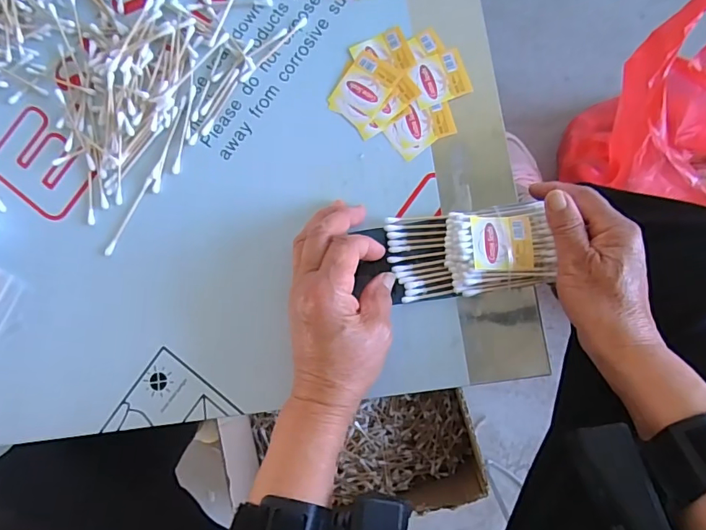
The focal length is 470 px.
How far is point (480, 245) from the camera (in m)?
0.333
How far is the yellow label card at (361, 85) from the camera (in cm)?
37.3
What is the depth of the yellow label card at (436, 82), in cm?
36.7
